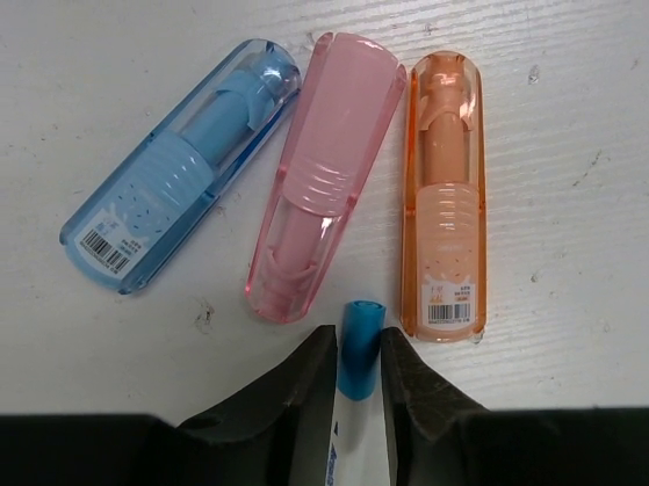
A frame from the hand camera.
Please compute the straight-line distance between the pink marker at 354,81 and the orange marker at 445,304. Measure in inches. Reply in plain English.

2.7 inches or so.

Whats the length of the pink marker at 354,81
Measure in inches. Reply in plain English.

Maybe 3.3 inches.

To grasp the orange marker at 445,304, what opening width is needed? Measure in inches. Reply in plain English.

About 0.9 inches.

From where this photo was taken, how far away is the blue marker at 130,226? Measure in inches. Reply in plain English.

I'd estimate 5.0 inches.

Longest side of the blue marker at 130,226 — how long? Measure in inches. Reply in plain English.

around 3.3 inches

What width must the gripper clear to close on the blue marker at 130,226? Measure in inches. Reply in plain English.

Around 1.0 inches across.

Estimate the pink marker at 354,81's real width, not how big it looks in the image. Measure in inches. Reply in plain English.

Just about 1.0 inches.

